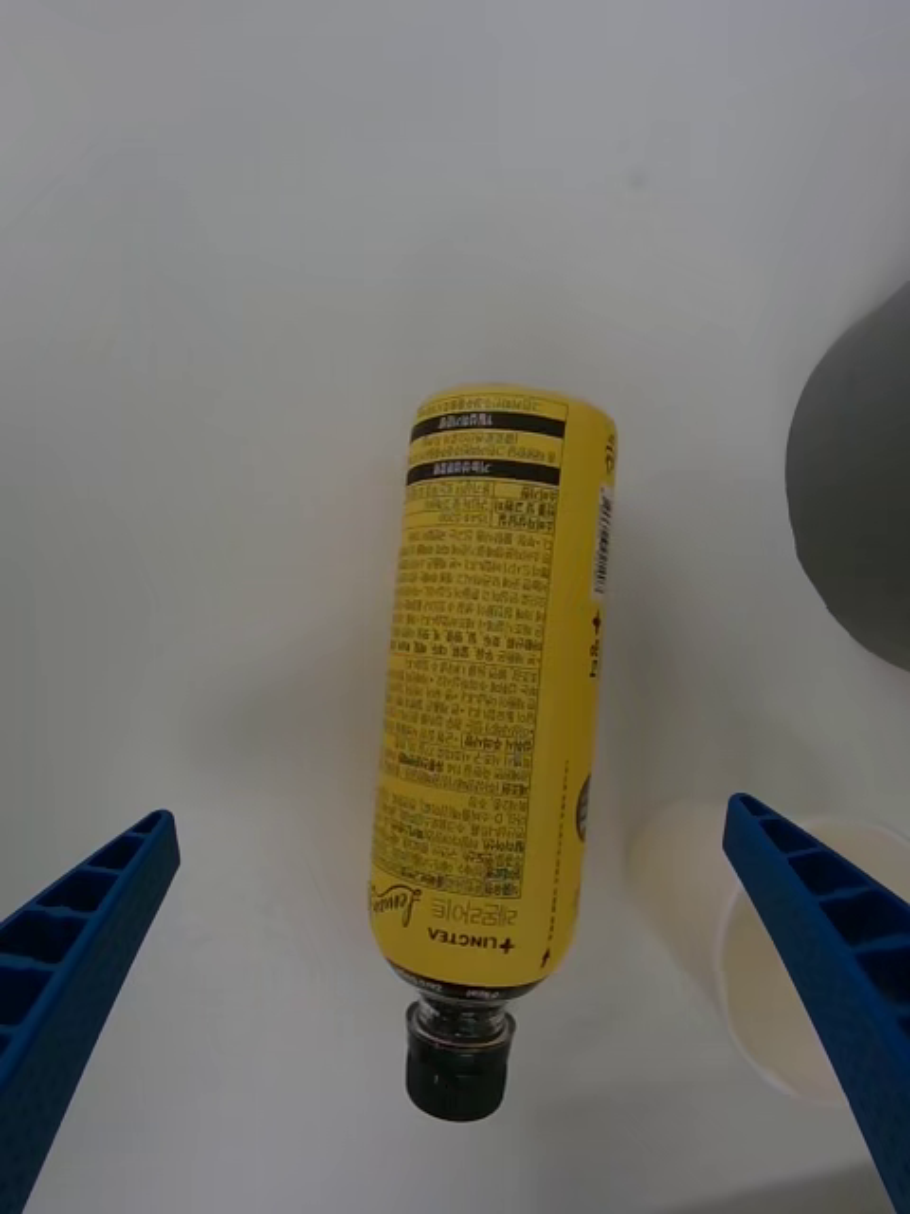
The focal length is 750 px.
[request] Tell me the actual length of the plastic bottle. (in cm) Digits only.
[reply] 20.3
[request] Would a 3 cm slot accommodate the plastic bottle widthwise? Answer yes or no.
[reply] no
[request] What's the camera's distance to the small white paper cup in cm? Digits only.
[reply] 19.0
